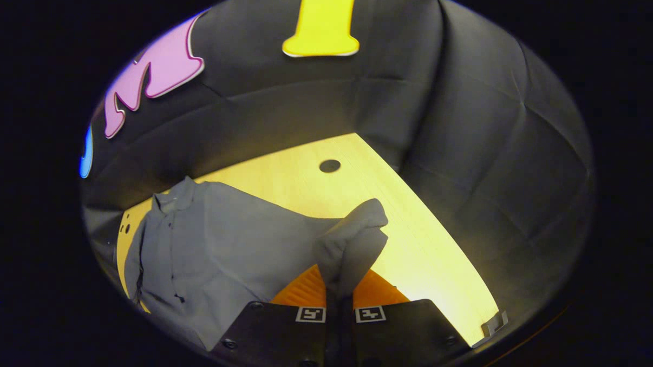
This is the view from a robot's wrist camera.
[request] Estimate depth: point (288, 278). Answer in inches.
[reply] 8.8 inches or so.
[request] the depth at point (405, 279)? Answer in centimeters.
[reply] It's 20.4 centimeters away.
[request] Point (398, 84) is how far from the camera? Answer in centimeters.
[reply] About 41.3 centimeters.
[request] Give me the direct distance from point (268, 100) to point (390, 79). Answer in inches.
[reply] They're about 13.6 inches apart.
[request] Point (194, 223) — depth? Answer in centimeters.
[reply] Depth: 30.2 centimeters.
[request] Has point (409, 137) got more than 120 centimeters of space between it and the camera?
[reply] No.
